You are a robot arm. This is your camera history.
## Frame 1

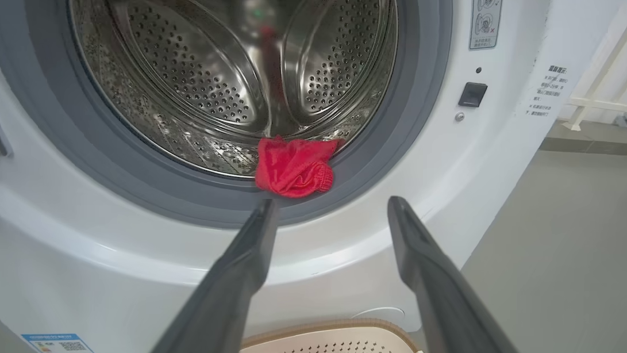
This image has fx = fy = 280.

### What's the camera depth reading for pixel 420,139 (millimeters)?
271

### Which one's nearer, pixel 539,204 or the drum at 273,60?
drum at 273,60

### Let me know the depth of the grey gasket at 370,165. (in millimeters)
296

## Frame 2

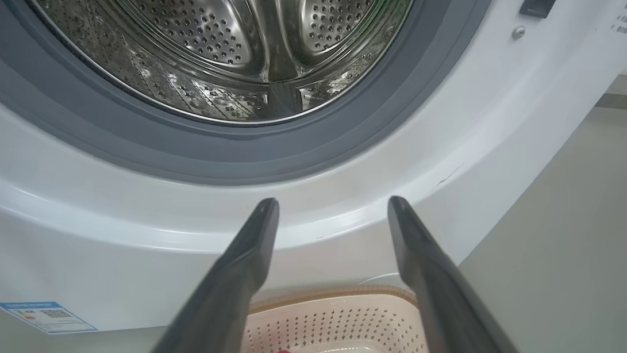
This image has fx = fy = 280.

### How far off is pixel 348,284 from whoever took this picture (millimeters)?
388

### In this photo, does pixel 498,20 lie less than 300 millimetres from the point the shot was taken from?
yes

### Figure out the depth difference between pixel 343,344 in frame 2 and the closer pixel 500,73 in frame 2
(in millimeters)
239

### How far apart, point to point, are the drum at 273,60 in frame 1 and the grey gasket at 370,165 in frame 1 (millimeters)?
370

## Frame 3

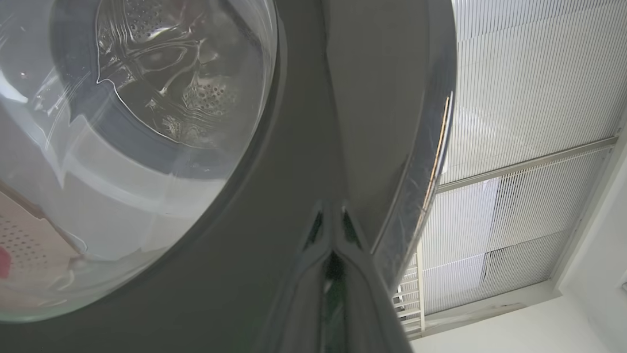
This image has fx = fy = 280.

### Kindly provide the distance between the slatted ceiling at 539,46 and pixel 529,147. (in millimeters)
599

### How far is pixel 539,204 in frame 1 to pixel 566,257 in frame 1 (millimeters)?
272

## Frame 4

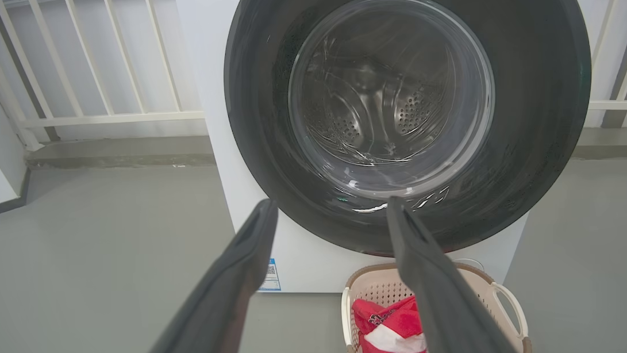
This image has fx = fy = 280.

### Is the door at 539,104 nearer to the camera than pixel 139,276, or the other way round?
door at 539,104

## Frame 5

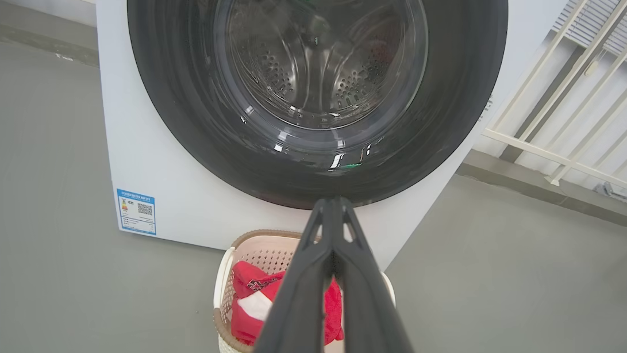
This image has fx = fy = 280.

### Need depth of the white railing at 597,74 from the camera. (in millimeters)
1186

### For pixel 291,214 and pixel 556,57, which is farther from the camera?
pixel 556,57

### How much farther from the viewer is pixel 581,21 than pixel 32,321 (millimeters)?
660

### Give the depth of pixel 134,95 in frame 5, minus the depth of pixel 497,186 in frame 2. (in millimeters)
175

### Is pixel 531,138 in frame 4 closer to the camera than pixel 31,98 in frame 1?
no

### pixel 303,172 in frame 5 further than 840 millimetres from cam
no

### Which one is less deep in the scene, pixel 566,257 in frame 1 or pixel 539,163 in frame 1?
pixel 566,257 in frame 1

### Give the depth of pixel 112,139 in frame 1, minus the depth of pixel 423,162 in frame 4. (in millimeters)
-243

